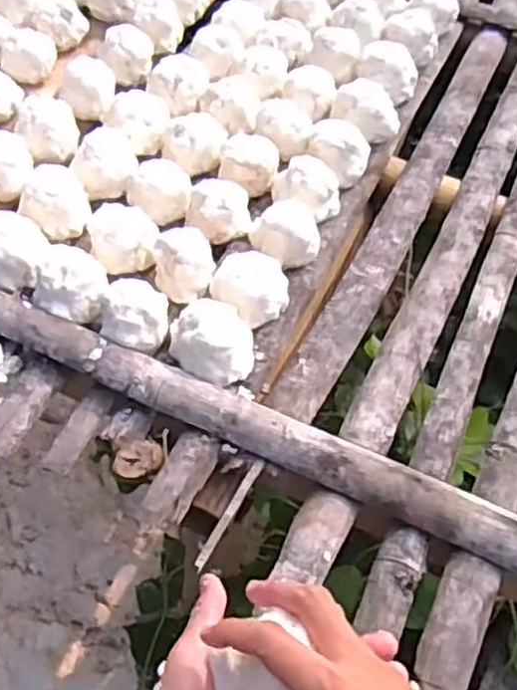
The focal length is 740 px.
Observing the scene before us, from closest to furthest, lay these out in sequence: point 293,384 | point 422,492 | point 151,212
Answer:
point 422,492, point 293,384, point 151,212

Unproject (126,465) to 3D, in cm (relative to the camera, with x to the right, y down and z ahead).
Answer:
(-11.6, 10.5, 63.9)

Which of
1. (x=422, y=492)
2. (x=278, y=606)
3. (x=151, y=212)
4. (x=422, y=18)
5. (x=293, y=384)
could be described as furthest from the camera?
(x=422, y=18)

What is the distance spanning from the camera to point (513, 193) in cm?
89.0

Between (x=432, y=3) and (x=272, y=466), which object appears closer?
(x=272, y=466)

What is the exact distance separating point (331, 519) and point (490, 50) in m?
0.75

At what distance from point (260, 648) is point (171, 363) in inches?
14.41

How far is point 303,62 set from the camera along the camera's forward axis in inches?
38.23

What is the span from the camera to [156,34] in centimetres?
97.2

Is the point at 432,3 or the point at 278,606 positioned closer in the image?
the point at 278,606

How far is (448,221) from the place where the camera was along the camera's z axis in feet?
2.83

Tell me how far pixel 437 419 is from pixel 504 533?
121 mm

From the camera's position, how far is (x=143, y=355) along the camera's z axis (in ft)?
2.26

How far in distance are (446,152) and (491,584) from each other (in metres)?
0.53

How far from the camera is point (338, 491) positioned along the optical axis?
64.6 cm

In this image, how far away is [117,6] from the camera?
99.4 cm

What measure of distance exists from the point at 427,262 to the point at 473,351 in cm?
12.4

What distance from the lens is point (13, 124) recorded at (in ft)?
2.88

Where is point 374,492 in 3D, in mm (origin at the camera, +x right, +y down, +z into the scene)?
(97, 125, 640)

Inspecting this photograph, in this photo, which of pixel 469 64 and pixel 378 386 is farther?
pixel 469 64

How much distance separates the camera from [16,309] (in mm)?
704

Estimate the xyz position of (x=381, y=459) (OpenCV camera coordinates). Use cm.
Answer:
(10.6, 10.0, 65.5)

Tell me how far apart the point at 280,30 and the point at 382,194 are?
0.28 m
